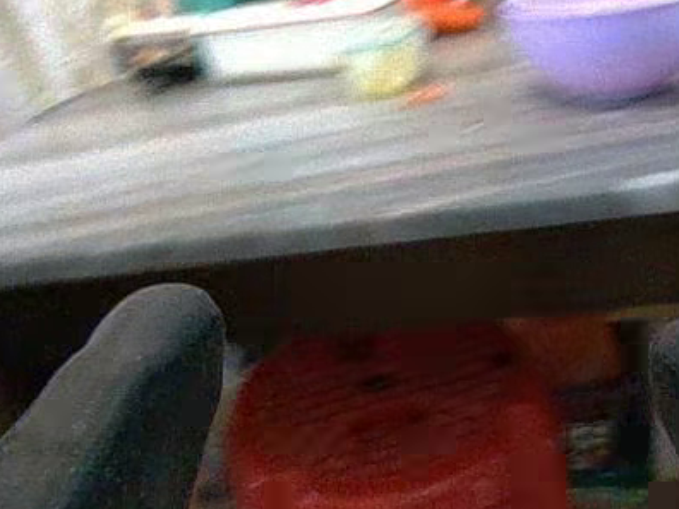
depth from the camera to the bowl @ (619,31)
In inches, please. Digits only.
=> 14.8
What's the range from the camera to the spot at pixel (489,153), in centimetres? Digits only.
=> 38.7
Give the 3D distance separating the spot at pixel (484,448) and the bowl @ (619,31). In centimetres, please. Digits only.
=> 32.5
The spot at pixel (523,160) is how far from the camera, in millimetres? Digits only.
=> 369
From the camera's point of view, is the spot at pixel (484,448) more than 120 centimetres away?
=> Nope.
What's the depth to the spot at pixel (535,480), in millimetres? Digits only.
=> 557
